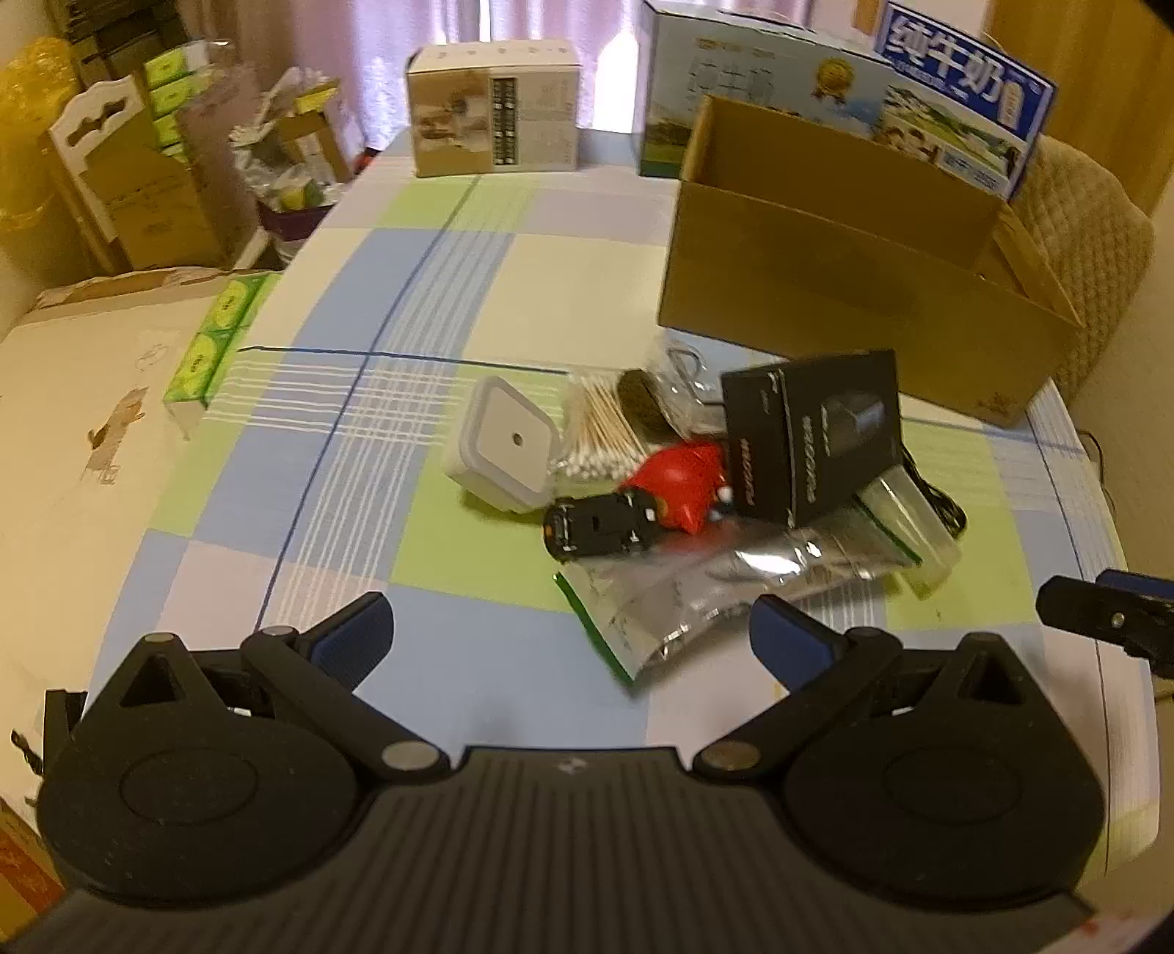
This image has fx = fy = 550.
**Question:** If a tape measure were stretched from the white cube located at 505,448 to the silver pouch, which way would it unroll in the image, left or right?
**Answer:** right

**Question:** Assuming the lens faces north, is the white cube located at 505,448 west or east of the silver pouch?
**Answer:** west

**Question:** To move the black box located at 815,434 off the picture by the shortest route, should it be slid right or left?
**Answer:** right

